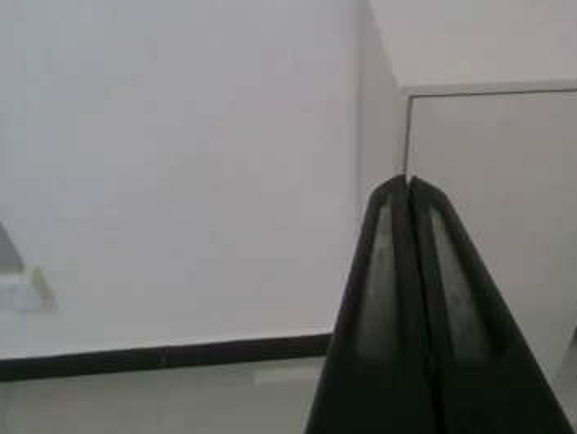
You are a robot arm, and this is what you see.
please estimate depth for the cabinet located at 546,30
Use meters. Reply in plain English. The distance from the camera to the cabinet located at 546,30 is 0.42 m.
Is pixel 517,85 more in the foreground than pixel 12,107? yep
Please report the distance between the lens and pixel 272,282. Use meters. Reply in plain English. From the lens, pixel 272,282 is about 0.87 m away.
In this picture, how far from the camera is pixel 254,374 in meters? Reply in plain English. The distance from the camera to pixel 254,374 is 0.98 m.
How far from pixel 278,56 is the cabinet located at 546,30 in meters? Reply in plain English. A string stretched from the cabinet located at 546,30 to pixel 278,56 would measure 0.30 m.
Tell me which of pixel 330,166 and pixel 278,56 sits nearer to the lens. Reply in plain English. Comparing pixel 330,166 and pixel 278,56, the smaller distance from the camera belongs to pixel 278,56.
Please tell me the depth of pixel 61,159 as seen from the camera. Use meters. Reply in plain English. From the lens, pixel 61,159 is about 0.72 m away.
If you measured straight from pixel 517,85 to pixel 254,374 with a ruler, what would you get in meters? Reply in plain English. Measured point to point, pixel 517,85 and pixel 254,374 are 0.76 m apart.
